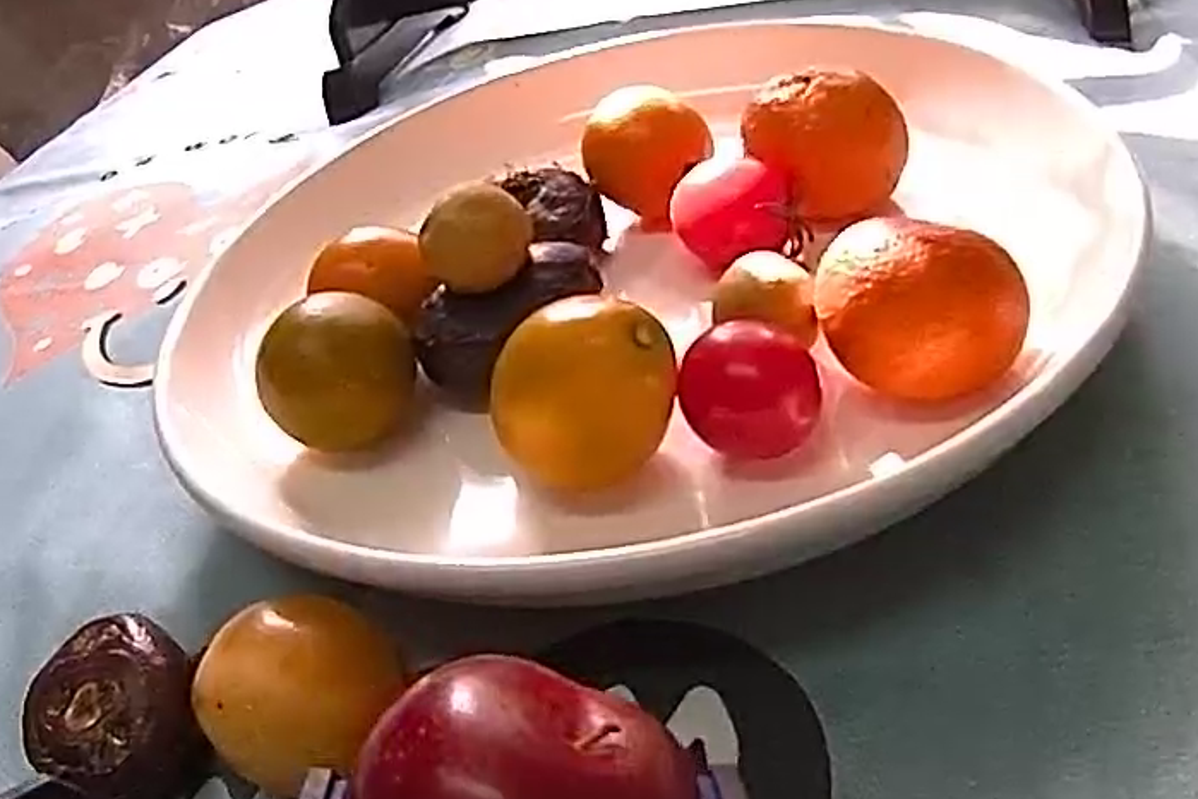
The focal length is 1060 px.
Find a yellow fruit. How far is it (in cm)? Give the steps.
Location: (290, 684)
Edge pixels: (236, 772), (345, 605)
Span in pixels = √((345 − 236)² + (772 − 605)²) = 199 px
Real span ≈ 3.6 cm
Depth = focal length × real span / span in pixels = 1060 × 3.6 / 199 = 19.2 cm
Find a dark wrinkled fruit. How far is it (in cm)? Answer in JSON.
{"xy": [110, 724], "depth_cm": 19.8}
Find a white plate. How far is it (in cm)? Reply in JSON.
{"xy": [1015, 158], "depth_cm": 25.5}
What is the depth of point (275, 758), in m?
0.18
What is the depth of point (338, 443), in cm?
24.1
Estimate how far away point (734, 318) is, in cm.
21.9
